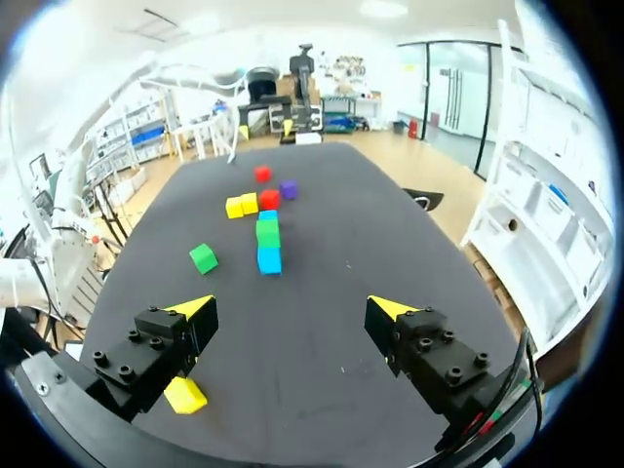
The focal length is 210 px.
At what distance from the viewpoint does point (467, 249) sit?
1.20 metres

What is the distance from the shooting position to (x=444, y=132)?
10.111 ft

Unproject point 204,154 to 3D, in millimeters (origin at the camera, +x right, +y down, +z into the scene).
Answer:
(-1428, -1097, 2768)

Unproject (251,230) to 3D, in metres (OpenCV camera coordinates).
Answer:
(-0.086, 0.007, 0.370)

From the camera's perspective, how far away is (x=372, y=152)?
2.88 metres

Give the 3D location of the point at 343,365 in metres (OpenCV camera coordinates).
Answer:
(0.049, 0.149, 0.182)

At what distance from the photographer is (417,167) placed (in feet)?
8.15

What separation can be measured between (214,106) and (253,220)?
384.4 centimetres

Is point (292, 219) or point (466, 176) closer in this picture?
point (292, 219)

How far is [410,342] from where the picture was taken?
58 millimetres

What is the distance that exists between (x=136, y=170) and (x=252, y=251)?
3.62 meters

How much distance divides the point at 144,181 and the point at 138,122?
1858 mm

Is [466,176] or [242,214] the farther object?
[466,176]

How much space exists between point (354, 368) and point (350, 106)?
4.72 m

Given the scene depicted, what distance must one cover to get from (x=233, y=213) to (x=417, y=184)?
2318 mm

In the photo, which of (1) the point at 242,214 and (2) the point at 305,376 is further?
(1) the point at 242,214

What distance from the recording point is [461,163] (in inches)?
112.03

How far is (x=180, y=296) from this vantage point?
255 mm

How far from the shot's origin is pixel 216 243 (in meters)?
0.34

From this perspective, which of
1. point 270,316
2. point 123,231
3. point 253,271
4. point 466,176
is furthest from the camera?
point 466,176

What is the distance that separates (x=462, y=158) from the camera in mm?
2804

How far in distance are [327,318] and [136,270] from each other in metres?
0.34

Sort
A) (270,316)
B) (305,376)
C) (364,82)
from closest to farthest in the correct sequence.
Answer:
(305,376), (270,316), (364,82)
